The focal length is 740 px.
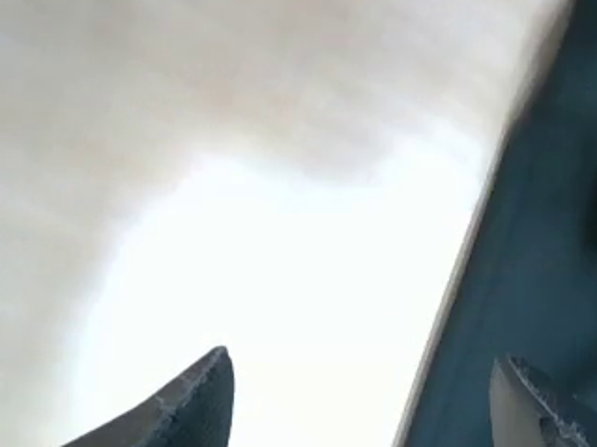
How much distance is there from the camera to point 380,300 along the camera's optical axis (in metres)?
0.230

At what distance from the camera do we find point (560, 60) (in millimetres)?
211

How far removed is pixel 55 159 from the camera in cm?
20.0

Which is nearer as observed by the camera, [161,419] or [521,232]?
[161,419]

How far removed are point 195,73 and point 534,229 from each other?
11.4cm

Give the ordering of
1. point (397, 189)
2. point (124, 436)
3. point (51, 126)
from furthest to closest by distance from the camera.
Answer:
point (397, 189) → point (51, 126) → point (124, 436)

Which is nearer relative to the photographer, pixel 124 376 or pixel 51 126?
pixel 51 126

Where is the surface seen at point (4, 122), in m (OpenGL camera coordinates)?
(-0.073, 0.025, -0.195)

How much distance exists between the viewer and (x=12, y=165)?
7.83 inches

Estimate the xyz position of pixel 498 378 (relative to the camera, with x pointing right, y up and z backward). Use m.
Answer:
(0.038, -0.030, -0.135)

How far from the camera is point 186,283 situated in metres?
0.217

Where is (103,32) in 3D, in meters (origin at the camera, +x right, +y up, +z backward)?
(-0.047, 0.047, -0.191)

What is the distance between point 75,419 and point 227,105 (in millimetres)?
106

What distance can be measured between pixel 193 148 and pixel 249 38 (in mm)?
33

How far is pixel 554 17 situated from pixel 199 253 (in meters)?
0.122

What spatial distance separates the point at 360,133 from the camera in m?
0.210

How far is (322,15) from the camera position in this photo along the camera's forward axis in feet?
0.648

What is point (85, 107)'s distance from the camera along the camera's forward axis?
197mm

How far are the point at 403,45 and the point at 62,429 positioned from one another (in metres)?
0.152

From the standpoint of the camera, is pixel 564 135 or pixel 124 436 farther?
pixel 564 135

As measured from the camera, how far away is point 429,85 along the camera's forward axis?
208mm

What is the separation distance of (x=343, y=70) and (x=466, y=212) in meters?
0.059

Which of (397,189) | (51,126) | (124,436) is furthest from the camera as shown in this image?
(397,189)
